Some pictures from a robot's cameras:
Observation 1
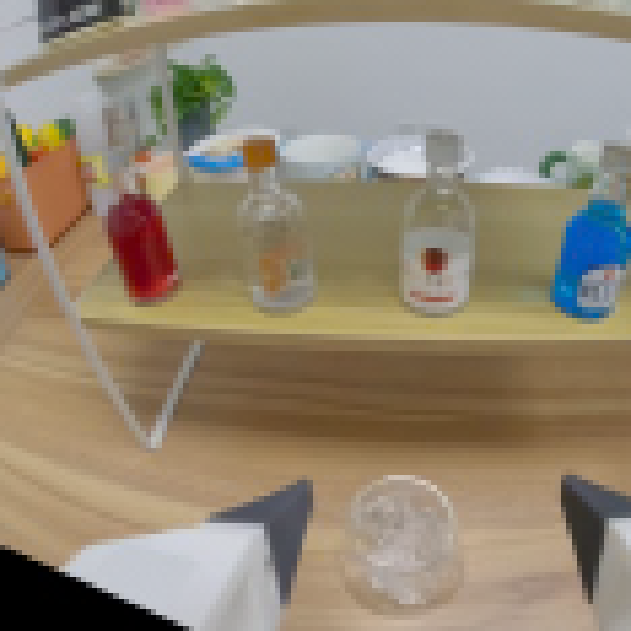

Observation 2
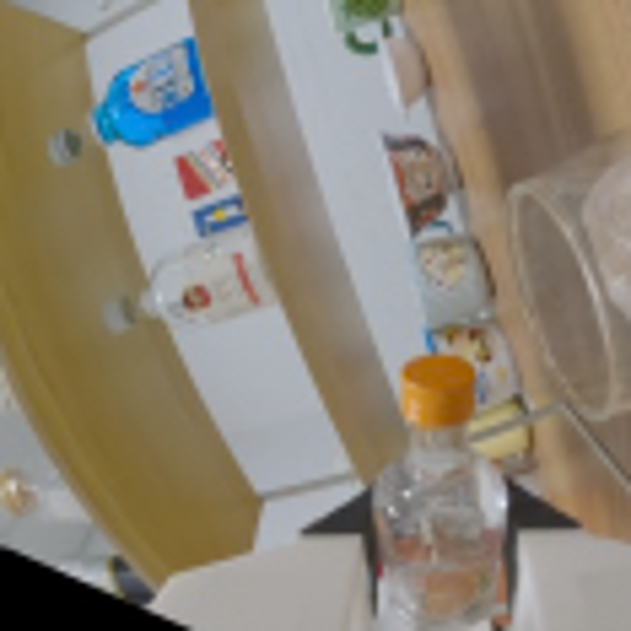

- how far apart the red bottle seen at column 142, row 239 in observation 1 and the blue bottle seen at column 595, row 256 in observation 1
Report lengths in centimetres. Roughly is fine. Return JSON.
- {"answer_cm": 26}
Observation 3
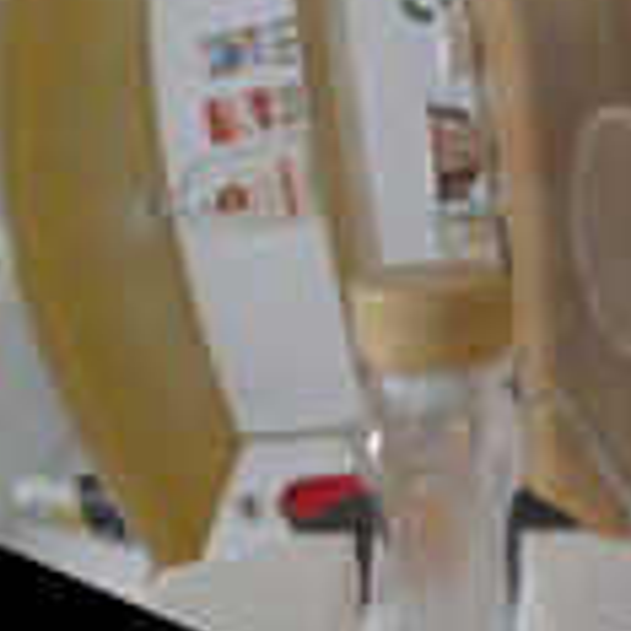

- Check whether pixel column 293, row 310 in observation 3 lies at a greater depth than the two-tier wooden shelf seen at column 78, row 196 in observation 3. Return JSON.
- {"answer": true}
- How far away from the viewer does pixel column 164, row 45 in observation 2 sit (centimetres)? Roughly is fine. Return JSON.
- {"answer_cm": 183}
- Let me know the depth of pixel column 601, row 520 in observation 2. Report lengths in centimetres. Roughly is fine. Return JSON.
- {"answer_cm": 38}
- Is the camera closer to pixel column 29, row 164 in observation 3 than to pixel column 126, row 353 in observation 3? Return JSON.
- {"answer": true}
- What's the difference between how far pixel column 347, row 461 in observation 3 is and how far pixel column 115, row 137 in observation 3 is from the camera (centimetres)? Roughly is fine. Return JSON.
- {"answer_cm": 132}
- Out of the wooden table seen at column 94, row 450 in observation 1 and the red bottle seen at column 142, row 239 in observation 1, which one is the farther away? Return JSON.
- {"answer": "wooden table"}
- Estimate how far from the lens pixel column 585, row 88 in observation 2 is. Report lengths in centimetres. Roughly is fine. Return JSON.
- {"answer_cm": 17}
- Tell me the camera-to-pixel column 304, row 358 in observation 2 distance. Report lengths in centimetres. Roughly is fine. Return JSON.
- {"answer_cm": 19}
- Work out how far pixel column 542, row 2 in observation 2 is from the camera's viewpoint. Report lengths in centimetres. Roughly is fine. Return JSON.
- {"answer_cm": 18}
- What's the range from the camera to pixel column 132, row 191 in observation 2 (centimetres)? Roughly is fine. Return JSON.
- {"answer_cm": 207}
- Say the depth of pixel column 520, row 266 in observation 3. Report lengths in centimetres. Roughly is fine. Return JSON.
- {"answer_cm": 50}
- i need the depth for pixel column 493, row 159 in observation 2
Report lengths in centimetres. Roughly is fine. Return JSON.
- {"answer_cm": 37}
